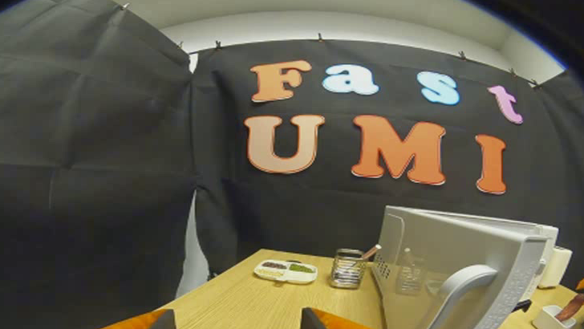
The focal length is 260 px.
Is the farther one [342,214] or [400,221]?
[342,214]

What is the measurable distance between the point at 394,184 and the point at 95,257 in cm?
108.1

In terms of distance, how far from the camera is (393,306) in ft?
1.207

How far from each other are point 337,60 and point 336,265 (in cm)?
96.0

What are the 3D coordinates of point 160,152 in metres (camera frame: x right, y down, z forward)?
(-0.519, -0.071, 0.931)

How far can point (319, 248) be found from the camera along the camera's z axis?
3.137 feet

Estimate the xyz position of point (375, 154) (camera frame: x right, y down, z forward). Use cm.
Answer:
(32.3, -5.4, 95.6)

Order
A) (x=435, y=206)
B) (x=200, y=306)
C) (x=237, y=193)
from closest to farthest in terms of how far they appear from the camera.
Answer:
1. (x=200, y=306)
2. (x=435, y=206)
3. (x=237, y=193)

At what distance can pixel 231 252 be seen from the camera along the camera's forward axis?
1101 millimetres

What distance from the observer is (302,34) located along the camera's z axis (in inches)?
50.18

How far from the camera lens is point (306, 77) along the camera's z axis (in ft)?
3.581

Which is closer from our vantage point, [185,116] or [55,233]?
[55,233]

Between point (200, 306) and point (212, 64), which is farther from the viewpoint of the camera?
point (212, 64)

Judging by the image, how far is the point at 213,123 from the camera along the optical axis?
1177mm

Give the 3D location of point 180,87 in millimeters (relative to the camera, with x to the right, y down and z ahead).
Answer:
(-516, -457, 1130)

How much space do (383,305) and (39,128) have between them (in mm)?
994

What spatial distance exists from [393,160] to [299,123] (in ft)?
1.320

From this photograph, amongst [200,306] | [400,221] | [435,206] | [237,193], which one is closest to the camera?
[200,306]

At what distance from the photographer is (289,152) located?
1026 mm

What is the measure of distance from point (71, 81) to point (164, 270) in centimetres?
90.5

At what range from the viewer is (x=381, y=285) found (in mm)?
527

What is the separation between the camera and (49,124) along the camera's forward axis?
46.6 cm

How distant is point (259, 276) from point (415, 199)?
2.172 feet
